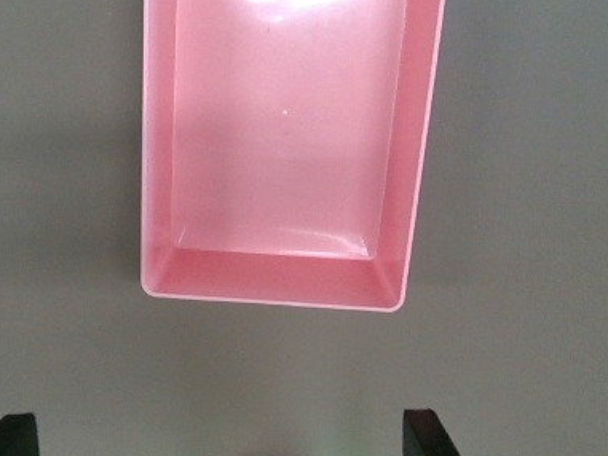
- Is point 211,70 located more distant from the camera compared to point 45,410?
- no
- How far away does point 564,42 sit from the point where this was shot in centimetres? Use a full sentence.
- Point 564,42 is at a depth of 59.6 cm.
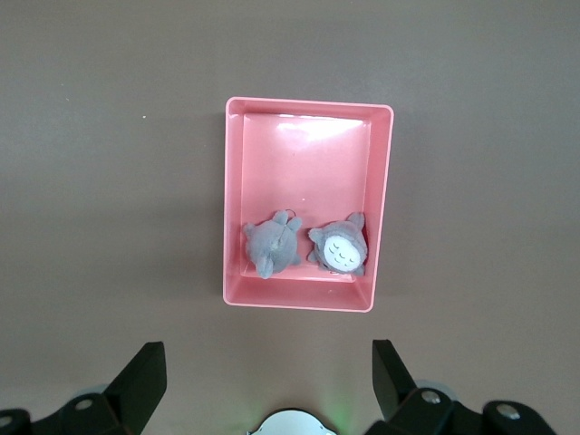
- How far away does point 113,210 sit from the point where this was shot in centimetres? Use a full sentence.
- Point 113,210 is at a depth of 63.3 cm.
